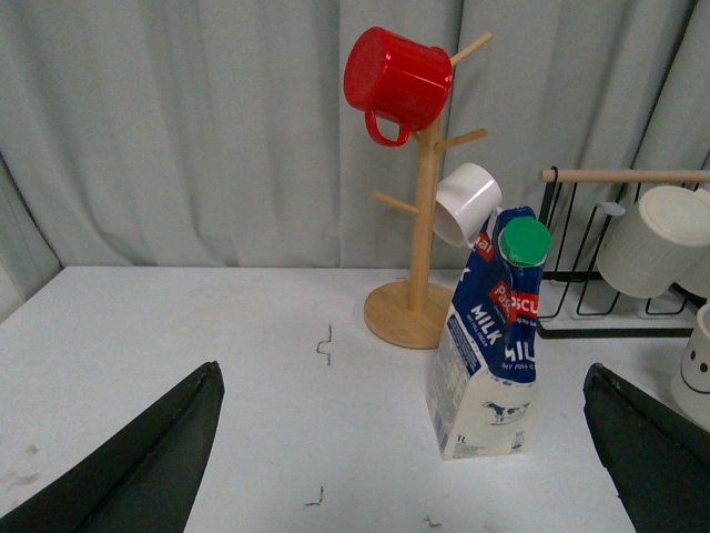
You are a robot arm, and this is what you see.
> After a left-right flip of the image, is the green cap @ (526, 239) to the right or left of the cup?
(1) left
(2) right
(1)
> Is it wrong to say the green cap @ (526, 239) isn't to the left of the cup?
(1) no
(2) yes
(1)
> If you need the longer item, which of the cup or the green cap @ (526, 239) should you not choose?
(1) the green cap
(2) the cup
(1)
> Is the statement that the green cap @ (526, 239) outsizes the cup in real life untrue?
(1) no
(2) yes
(2)
